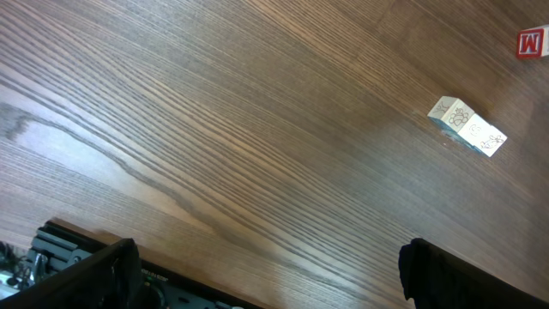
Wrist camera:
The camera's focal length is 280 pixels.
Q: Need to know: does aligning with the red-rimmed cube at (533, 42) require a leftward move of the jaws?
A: no
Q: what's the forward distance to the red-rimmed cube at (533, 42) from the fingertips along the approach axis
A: 10.6 in
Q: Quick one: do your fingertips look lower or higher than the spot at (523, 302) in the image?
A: higher
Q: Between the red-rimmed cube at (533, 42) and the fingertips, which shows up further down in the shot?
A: the fingertips
